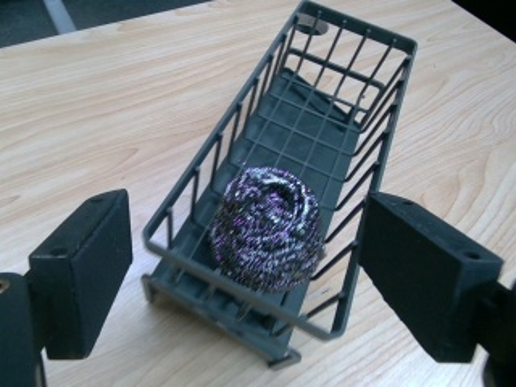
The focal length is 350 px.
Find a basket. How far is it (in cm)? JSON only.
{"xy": [307, 124], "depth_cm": 28.6}
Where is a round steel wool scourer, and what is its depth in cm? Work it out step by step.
Position in the image: (266, 241)
Opposite edges: (266, 168), (266, 291)
Size in the image = 291 − 168 = 123 px
Actual size ≈ 6.2 cm
Depth = focal length × actual size ÷ size in the image = 350 × 6.2 ÷ 123 = 17.6 cm
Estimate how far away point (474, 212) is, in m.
0.305
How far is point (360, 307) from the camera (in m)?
0.248
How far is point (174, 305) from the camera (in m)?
0.233
